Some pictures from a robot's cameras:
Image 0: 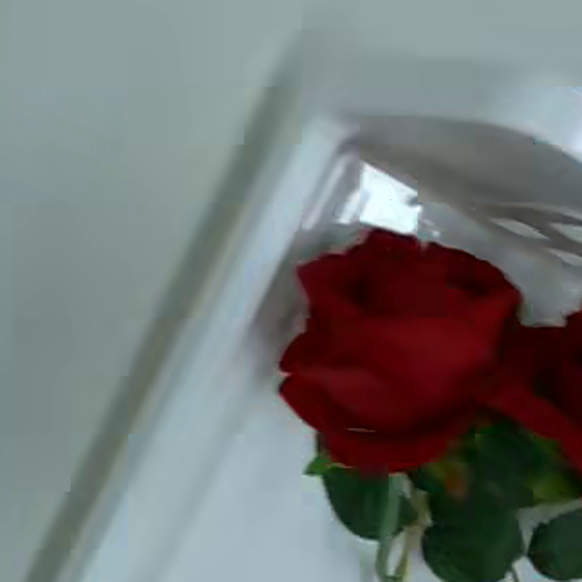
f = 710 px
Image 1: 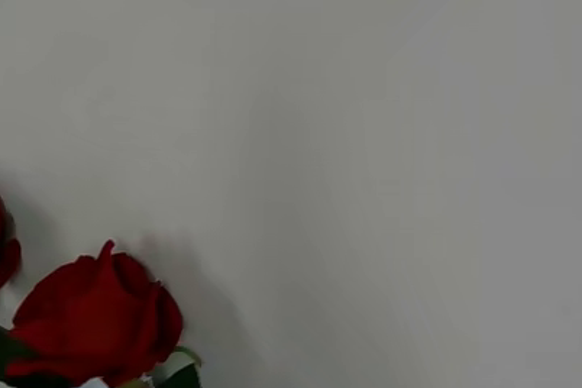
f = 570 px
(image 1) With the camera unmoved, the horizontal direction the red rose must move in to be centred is right.
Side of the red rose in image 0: right.
